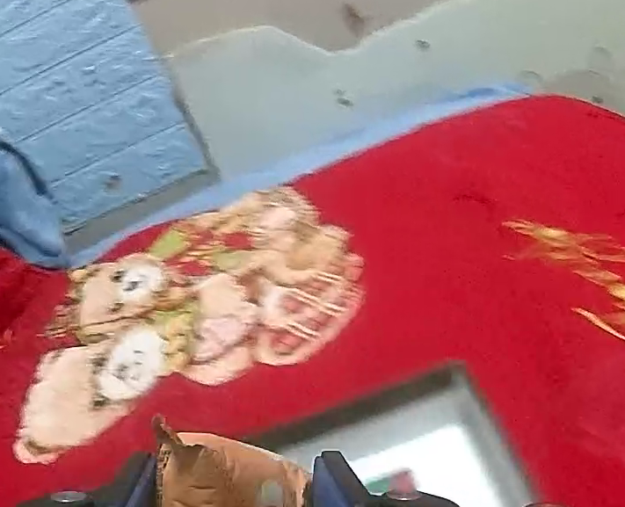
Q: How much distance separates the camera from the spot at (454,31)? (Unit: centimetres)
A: 96.0cm
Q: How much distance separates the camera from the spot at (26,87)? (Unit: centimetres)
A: 87.1cm
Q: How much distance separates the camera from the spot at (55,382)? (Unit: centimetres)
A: 50.3cm
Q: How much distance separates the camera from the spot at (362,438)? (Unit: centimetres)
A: 31.6cm
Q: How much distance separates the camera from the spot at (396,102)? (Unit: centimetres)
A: 98.5cm
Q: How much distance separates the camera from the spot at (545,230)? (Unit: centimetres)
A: 44.7cm
